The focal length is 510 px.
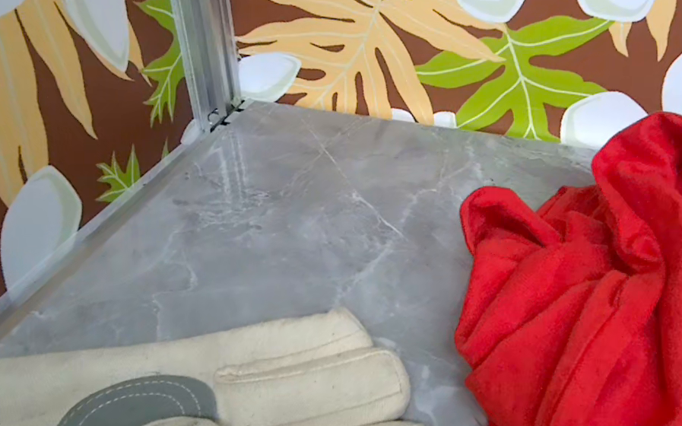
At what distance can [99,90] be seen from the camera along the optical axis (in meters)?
0.451

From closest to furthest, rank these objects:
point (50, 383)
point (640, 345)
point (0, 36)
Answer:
point (640, 345), point (50, 383), point (0, 36)

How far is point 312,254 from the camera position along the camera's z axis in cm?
35.1

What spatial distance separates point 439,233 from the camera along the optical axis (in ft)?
1.181

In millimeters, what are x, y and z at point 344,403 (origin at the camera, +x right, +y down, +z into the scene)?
(4, 83, 248)

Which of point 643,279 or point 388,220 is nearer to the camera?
point 643,279

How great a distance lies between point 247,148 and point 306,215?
0.354ft

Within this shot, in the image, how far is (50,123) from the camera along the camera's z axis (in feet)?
1.355

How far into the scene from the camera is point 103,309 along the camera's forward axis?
0.327 metres

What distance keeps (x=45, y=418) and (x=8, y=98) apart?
209 millimetres

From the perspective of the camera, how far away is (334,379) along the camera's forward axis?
256 mm

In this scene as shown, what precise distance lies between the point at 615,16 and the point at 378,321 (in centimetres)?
33.6

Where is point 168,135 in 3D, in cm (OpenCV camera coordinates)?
(-15.8, -7.2, 54.3)

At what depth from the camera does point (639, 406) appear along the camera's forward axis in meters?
0.191

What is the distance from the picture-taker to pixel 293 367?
0.874ft

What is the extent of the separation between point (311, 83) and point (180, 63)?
12.3 cm

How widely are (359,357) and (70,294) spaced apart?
0.587 ft

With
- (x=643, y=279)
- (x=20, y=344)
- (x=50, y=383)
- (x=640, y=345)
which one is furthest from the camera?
(x=20, y=344)

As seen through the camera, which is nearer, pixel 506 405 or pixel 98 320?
pixel 506 405

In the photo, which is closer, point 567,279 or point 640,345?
point 640,345

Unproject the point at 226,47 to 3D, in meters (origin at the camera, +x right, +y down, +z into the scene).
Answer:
(-0.107, -0.156, 0.544)

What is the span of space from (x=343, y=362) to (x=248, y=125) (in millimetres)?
288

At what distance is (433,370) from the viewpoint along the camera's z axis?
27.2 cm
